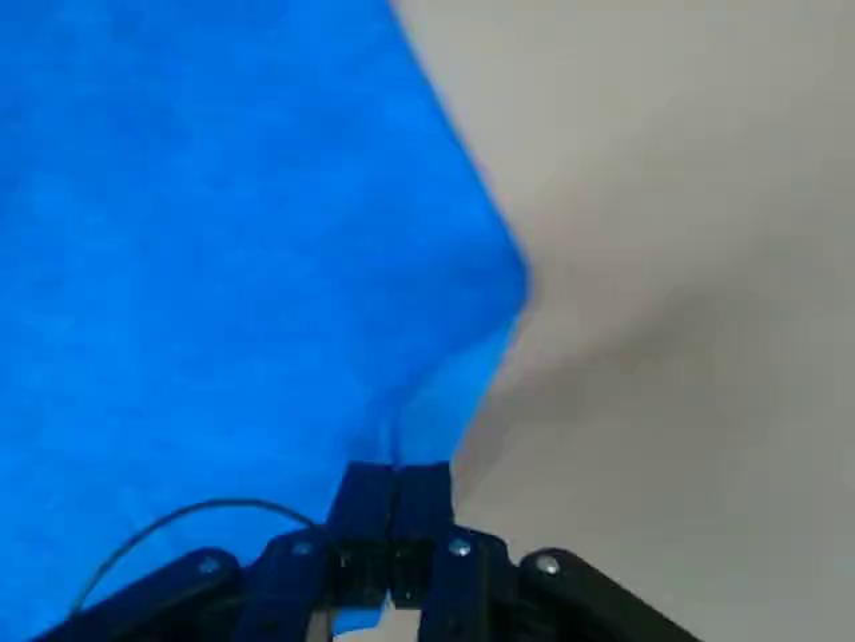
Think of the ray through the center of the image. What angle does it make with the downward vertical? 14°
